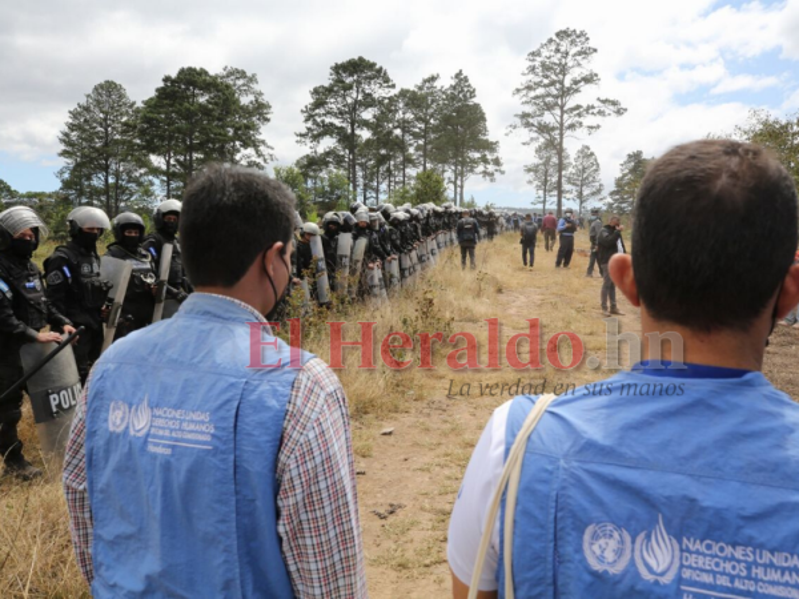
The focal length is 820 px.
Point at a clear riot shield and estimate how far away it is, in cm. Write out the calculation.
Position in the image: (52, 398)
Endpoints: (48, 344), (56, 477)
Span in pixels = sqrt((56 - 48)^2 + (477 - 344)^2) = 133 px
Physical span: about 75.3 cm
Distance = focal length * physical span / span in pixels = 820 * 75.3 / 133 = 464.3 cm
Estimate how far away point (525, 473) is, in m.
1.815
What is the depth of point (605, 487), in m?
1.776
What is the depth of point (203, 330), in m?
2.196
